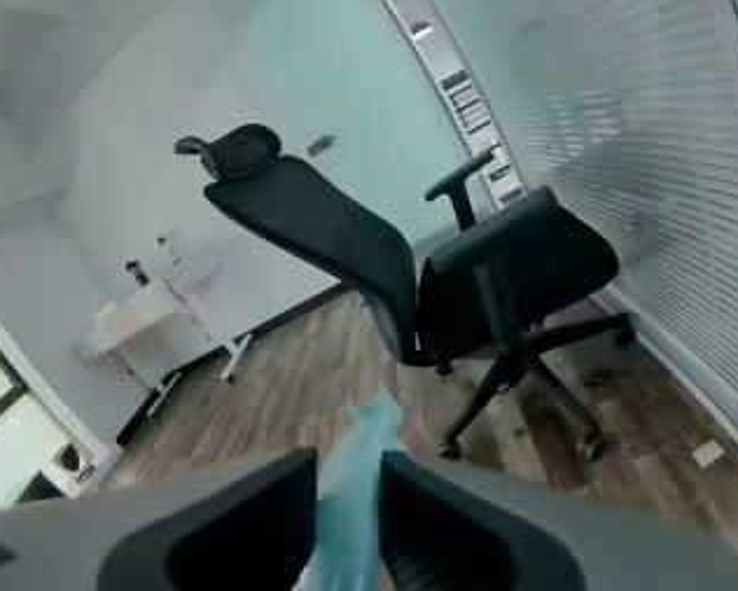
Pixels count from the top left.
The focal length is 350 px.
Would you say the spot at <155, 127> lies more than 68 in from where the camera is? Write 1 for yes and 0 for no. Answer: 1
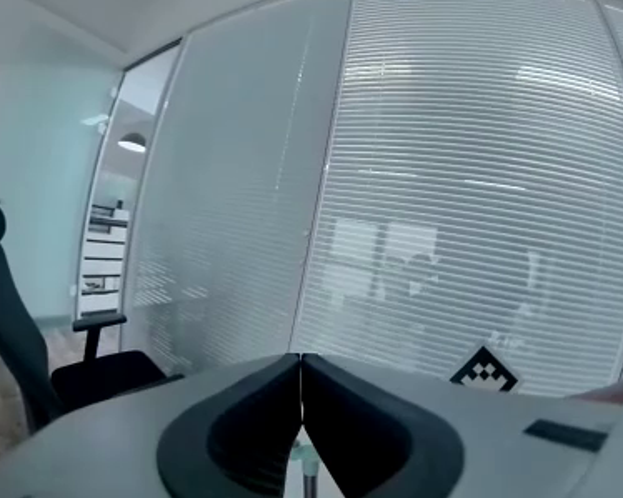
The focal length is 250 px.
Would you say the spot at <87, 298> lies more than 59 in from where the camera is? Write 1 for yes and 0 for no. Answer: 1
